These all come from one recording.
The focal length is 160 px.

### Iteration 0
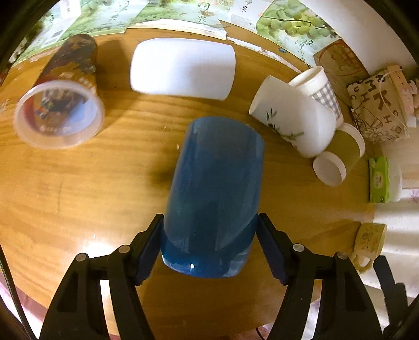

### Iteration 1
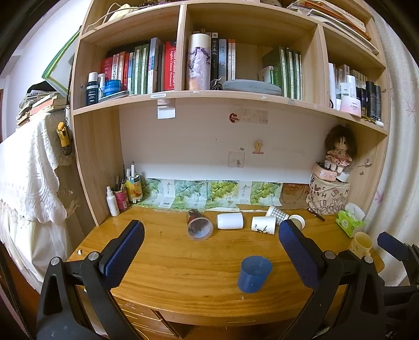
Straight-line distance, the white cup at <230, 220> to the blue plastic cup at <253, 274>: 26.9cm.
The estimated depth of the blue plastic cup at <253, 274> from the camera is 28.4cm.
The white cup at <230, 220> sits 54.8cm from the camera.
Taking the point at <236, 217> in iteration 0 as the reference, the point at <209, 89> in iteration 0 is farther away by 4.2cm.
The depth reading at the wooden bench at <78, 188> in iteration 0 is 12.2cm.
